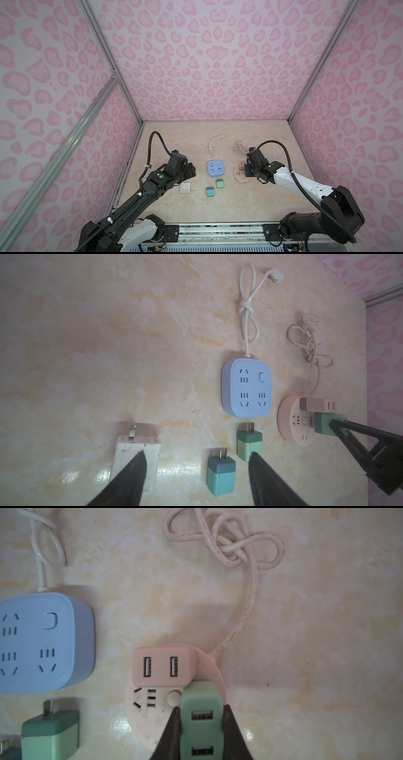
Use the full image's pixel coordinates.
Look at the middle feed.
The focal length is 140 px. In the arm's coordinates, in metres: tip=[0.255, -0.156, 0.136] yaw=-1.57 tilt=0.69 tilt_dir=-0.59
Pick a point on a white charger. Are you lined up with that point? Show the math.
White charger: at (128, 450)
Where the gripper would land, going straight down: (158, 424)
Gap right in the image ≈ -0.040 m
Gap up in the image ≈ -0.021 m
Image right, in the arm's axes = (cos(yaw), sin(yaw)) = (cos(-1.57), sin(-1.57)) = (0.001, -1.000)
Image up, in the arm's axes = (-sin(yaw), cos(yaw)) = (1.000, 0.001)
Move = gap right × image right + gap up × image up = -0.040 × (0.001, -1.000) + (-0.021) × (1.000, 0.001) = (-0.021, 0.040) m
Goal = tip + move = (0.255, -0.156) + (-0.021, 0.040) = (0.234, -0.116) m
Distance to move = √((-0.021)² + 0.040²) = 0.045 m
Lined up (within 0.02 m)? 0.045 ≥ 0.02, so no
